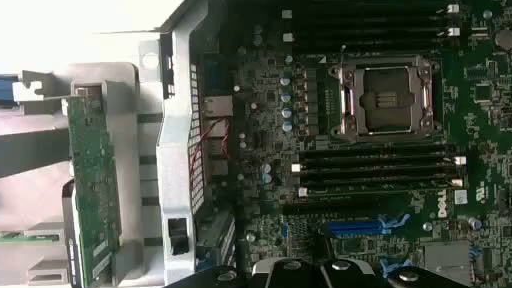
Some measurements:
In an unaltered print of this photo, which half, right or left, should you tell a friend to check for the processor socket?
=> Right.
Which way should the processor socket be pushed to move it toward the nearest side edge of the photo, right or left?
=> Right.
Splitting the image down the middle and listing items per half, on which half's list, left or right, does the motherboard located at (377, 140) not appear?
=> Left.
